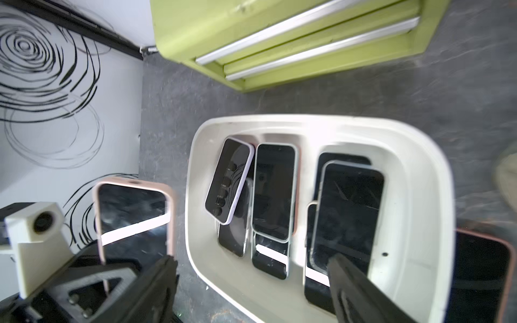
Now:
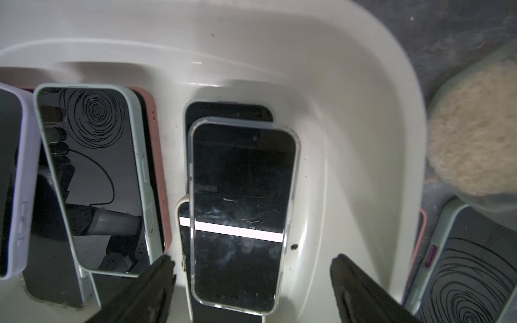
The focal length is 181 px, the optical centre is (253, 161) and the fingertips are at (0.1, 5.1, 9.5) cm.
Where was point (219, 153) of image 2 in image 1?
[338, 178]
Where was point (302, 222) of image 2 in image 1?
[391, 233]
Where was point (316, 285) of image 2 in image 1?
[401, 290]
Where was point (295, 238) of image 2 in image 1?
[385, 246]
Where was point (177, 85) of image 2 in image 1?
[314, 144]
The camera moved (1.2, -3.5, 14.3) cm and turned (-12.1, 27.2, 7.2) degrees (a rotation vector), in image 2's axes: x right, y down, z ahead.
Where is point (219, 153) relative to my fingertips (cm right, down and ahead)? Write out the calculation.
Same point in image 1: (338, 178)
Lens distortion: small
Corrected for the turn = (338, 178) rotated by (12.1, -27.2, -7.2) degrees = (246, 135)
Disparity in x = 246 - 219 = 27 px
Pixels from centre = 246 - 253 = -7 px
Depth = (focal length × move right - pixels from centre × move ahead) / disparity = (181 × 1.2 - (-7) × 14.3) / 27 = (217.2 - (-100.1)) / 27 = 317.3 / 27 = 11.8 cm
Right of the camera = (x - centre x) × depth / focal length = (219 - 253) × 11.8 / 181 = -2.2 cm
Down from the camera = (y - centre y) × depth / focal length = (153 - 161) × 11.8 / 181 = -0.5 cm
Offset = (right, down, depth) - fingertips = (-2.2, -0.5, 11.8) - (0.1, 5.1, 9.5) = (-2.3, -5.6, 2.3) cm
Would the fingertips close on that exact spot? no
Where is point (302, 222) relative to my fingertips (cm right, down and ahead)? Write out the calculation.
Same point in image 1: (391, 233)
Lens distortion: small
Corrected for the turn = (391, 233) rotated by (12.1, -27.2, -7.2) degrees = (286, 173)
Disparity in y = 173 - 222 = -49 px
Pixels from centre = 173 - 161 = 12 px
Depth = (focal length × move down - pixels from centre × move ahead) / disparity = (181 × (-3.5) - 12 × 14.3) / (-49) = (-633.5 - 171.6) / (-49) = -805.1 / (-49) = 16.4 cm
Right of the camera ≈ 4.4 cm
Down from the camera ≈ 5.1 cm
Offset = (right, down, depth) - fingertips = (4.4, 5.1, 16.4) - (0.1, 5.1, 9.5) = (4.3, 0.0, 6.9) cm
Would the fingertips close on that exact spot? no
